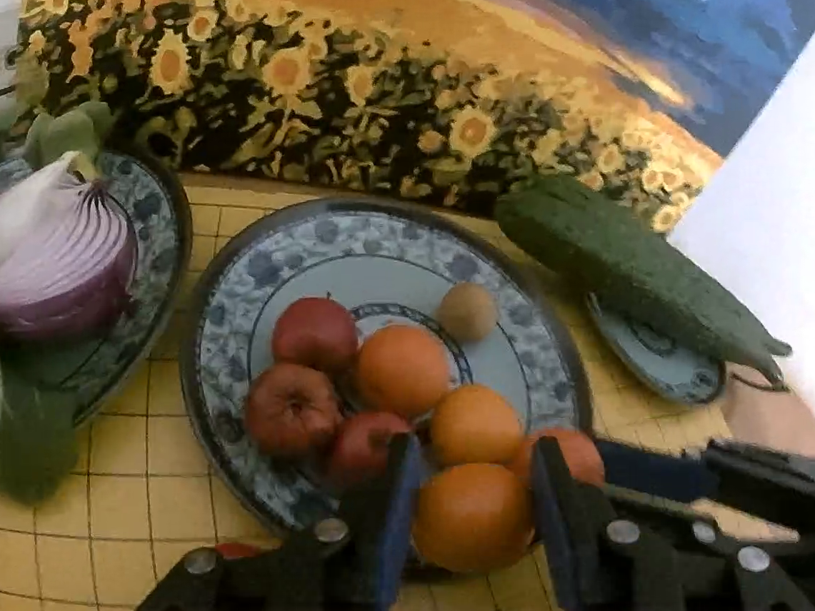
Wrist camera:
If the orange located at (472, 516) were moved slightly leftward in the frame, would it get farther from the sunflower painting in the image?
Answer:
no
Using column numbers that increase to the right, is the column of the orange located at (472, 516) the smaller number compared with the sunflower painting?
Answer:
no
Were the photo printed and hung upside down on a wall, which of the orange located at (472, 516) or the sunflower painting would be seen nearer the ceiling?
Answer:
the orange
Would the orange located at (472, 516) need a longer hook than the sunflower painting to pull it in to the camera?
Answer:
no
